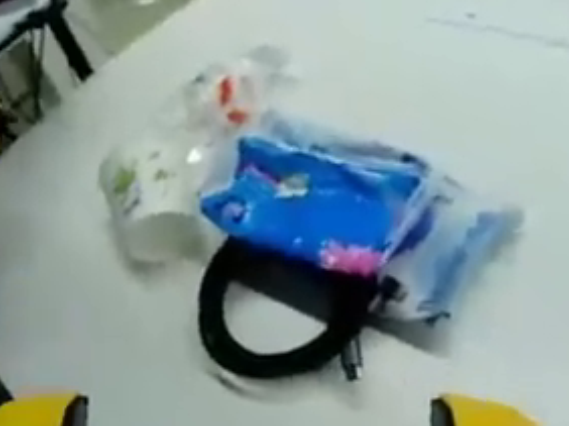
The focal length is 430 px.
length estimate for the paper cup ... 3.7 in.
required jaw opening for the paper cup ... 2.6 in.
